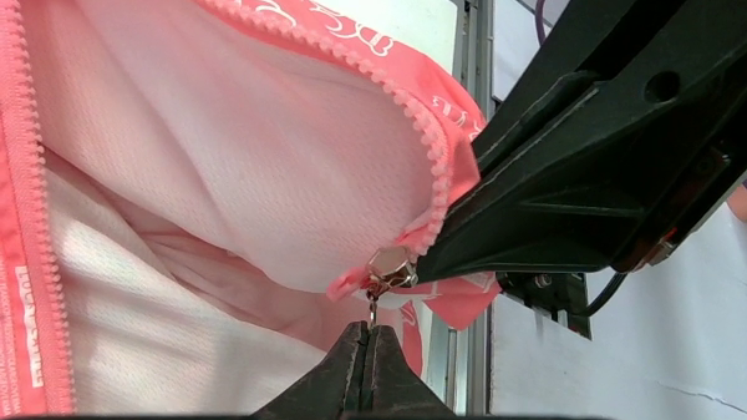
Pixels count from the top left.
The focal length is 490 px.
The gap between the jaw tips and the small metal zipper slider is about 26 mm.
Straight-line range from the fingertips to the pink zipper teeth seen at (31, 188): 119 mm.
